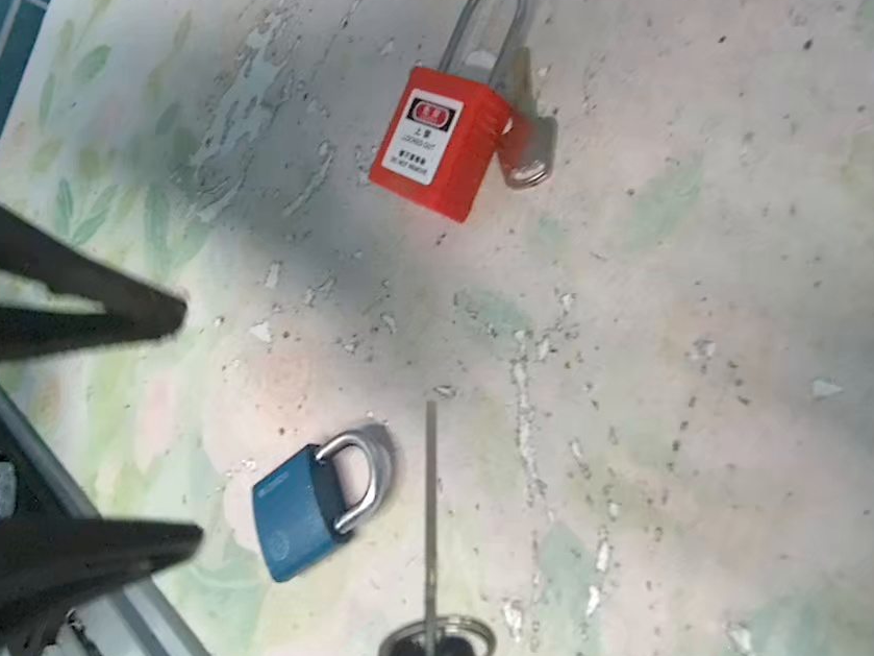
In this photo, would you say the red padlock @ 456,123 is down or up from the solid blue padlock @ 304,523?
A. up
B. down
A
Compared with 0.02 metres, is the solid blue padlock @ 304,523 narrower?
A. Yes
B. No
B
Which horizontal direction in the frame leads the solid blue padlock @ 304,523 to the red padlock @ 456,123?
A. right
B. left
A
